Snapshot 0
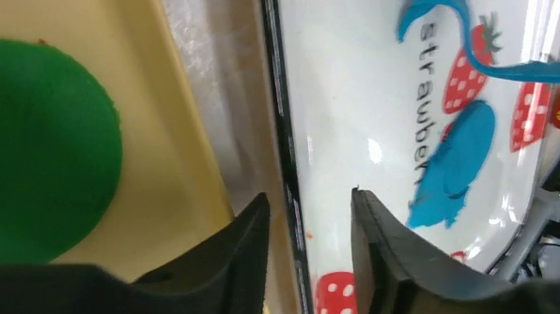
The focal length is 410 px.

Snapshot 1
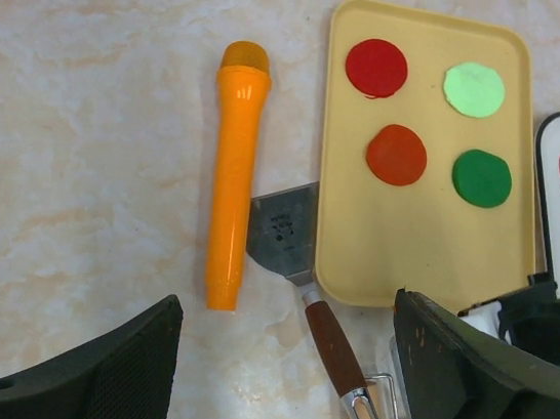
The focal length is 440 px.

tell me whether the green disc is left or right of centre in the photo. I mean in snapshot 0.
left

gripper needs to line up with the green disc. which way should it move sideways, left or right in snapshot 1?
right

